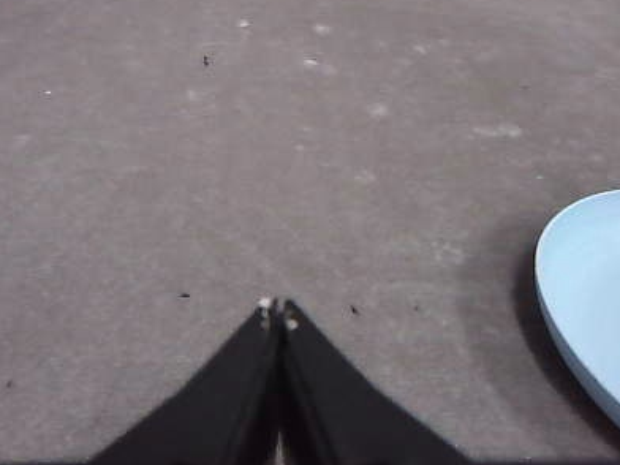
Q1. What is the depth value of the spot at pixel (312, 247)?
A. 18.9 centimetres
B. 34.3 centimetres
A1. B

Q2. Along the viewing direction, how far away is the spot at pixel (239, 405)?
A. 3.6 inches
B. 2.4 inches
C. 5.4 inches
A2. A

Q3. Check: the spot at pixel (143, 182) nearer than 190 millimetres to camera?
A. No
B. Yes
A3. A

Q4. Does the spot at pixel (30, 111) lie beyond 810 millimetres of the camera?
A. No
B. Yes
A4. A

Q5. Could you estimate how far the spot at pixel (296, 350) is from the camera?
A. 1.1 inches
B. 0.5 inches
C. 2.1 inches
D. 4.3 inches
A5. D

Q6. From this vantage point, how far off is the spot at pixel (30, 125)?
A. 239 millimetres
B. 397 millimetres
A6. B

